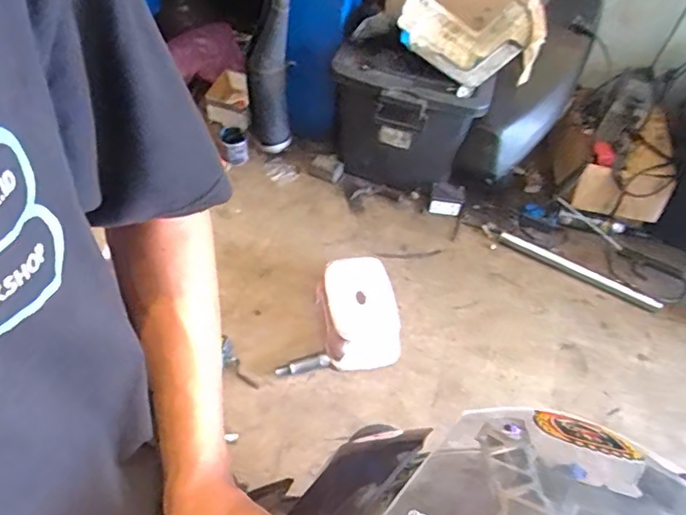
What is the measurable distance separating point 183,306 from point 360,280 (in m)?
1.162

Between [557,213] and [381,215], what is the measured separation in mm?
595

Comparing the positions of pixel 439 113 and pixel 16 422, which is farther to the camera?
pixel 439 113

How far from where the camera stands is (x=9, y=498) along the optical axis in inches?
9.01

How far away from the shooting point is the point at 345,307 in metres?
1.453

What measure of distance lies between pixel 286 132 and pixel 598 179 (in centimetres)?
108.2

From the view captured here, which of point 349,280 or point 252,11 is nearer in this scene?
point 349,280

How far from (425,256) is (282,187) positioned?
58.4cm

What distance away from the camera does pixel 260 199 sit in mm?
1870

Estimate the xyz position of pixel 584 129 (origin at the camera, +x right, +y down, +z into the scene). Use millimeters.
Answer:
(797, -424, 1738)

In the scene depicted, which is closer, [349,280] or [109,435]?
[109,435]

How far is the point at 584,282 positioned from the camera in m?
1.685

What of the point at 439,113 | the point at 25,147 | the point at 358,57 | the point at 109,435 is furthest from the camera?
the point at 358,57

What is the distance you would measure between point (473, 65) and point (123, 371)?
59.35 inches

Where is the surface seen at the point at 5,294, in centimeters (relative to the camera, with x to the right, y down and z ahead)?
(-12.4, 1.4, 19.8)

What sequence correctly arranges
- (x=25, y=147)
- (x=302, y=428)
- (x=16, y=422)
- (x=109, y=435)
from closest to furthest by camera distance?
(x=25, y=147)
(x=16, y=422)
(x=109, y=435)
(x=302, y=428)

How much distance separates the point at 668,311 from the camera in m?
1.614

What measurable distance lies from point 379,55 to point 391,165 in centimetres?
37.8

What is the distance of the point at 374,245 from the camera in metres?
1.755

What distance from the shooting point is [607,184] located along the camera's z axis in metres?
1.677

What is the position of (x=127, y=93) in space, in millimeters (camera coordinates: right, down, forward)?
(-101, -77, 252)

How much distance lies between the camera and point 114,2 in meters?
0.225

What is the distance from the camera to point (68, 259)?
0.230 meters
